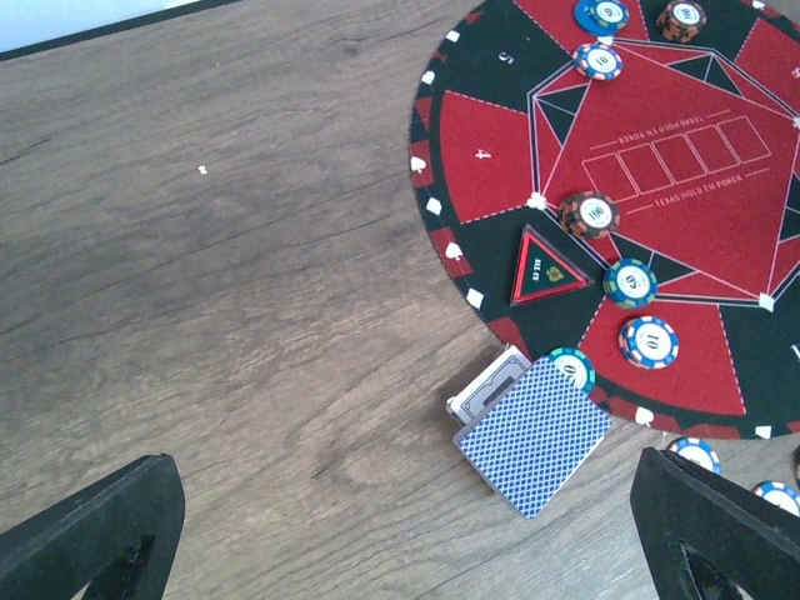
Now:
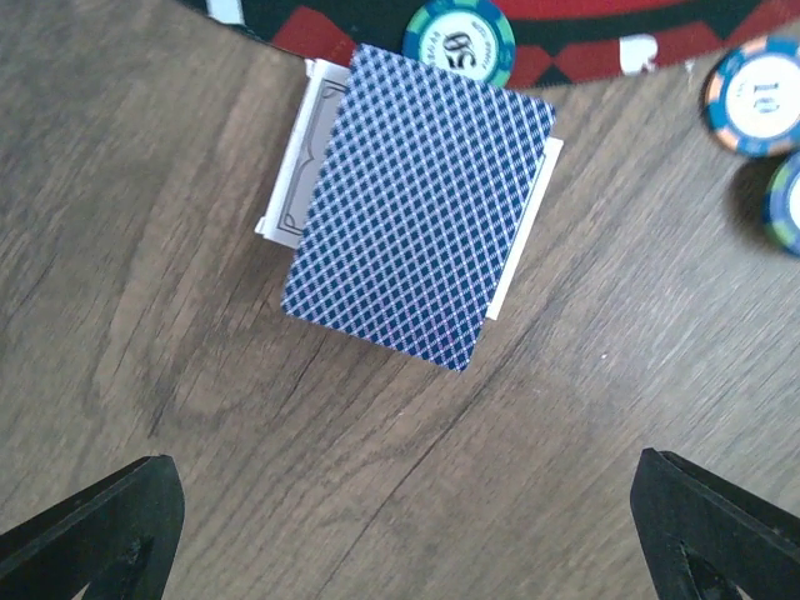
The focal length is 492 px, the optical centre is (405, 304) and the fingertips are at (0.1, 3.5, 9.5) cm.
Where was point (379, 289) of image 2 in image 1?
[507, 459]
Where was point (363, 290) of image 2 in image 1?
[499, 456]
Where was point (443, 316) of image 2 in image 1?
[531, 487]
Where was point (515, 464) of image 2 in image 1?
out of view
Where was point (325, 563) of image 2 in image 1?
out of view
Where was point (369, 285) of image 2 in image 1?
[503, 455]
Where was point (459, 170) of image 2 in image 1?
[563, 426]
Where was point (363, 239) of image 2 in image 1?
[510, 433]
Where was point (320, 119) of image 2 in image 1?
[503, 370]
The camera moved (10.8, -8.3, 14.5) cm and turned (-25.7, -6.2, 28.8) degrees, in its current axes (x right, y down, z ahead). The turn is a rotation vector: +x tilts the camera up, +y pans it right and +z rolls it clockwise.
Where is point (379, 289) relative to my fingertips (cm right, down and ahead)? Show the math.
Same point in image 1: (507, 459)
Lens distortion: small
Without the rotation = (507, 459) rotated by (25.7, 6.2, -28.8) degrees = (569, 160)
Disparity in x = 569 - 379 = 190 px
Pixels from centre = 569 - 405 = 164 px
Depth = (focal length * move right - pixels from centre * move ahead) / disparity = (492 * 10.8 - 164 * 14.5) / 190 = (5313.6 - 2378) / 190 = 2935.6 / 190 = 15.5 cm
Right of the camera = (x - centre x) * depth / focal length = (379 - 405) * 15.5 / 492 = -0.8 cm
Down from the camera = (y - centre y) * depth / focal length = (289 - 304) * 15.5 / 492 = -0.5 cm
From the fingertips = (right, down, depth) - fingertips = (-0.8, -0.5, 15.5) - (0.1, 3.5, 9.5) = (-0.9, -4.0, 6.0) cm
Would the fingertips close on that exact spot? no
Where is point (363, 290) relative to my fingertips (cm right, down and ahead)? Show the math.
Same point in image 1: (499, 456)
Lens distortion: small
Without the rotation = (499, 456) rotated by (25.7, 6.2, -28.8) degrees = (561, 161)
Disparity in x = 561 - 363 = 198 px
Pixels from centre = 561 - 405 = 156 px
Depth = (focal length * move right - pixels from centre * move ahead) / disparity = (492 * 10.8 - 156 * 14.5) / 198 = (5313.6 - 2262) / 198 = 3051.6 / 198 = 15.4 cm
Right of the camera = (x - centre x) * depth / focal length = (363 - 405) * 15.4 / 492 = -1.3 cm
Down from the camera = (y - centre y) * depth / focal length = (290 - 304) * 15.4 / 492 = -0.4 cm
From the fingertips = (right, down, depth) - fingertips = (-1.3, -0.4, 15.4) - (0.1, 3.5, 9.5) = (-1.4, -3.9, 5.9) cm
Would the fingertips close on that exact spot? no
